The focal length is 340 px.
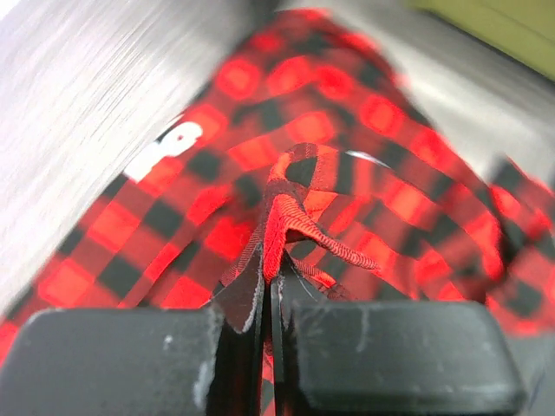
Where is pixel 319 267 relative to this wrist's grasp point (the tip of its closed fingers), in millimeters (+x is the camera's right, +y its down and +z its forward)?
(50, 46, 234)

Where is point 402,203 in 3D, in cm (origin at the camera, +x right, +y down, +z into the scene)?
(15.3, -0.8, 41.7)

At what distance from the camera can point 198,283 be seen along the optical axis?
1.226ft

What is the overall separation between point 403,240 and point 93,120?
0.400 m

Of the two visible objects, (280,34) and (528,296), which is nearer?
(528,296)

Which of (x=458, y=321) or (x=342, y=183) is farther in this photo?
(x=342, y=183)

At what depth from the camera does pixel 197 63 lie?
1.422 ft

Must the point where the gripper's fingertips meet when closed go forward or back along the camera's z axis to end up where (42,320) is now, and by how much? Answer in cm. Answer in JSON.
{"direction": "back", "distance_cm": 11.6}

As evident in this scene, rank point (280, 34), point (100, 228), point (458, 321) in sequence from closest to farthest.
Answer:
point (458, 321) → point (100, 228) → point (280, 34)

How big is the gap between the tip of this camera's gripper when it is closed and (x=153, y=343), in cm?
11.8

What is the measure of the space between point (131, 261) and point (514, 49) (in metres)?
0.544

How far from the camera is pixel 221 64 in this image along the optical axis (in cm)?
43.4

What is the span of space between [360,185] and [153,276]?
259 mm

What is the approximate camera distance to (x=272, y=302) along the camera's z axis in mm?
88

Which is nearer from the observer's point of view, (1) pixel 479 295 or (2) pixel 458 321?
(2) pixel 458 321

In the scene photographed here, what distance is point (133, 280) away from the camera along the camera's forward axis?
1.202ft

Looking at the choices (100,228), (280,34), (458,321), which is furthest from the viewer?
(280,34)

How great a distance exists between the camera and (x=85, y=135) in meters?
0.404

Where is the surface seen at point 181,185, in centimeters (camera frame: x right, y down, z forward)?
(-10.9, -2.7, 38.5)

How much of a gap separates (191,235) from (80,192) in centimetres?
14.1

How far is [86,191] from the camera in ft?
1.281

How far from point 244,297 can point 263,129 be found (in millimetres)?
338

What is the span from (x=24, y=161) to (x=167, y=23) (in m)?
0.246

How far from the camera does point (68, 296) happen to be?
1.177ft

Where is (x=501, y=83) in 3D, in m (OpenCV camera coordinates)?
(0.309, -0.175, 0.465)

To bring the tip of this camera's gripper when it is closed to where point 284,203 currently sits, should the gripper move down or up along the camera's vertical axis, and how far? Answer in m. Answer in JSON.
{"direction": "up", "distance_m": 0.021}

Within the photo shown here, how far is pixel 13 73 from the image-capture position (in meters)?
0.413
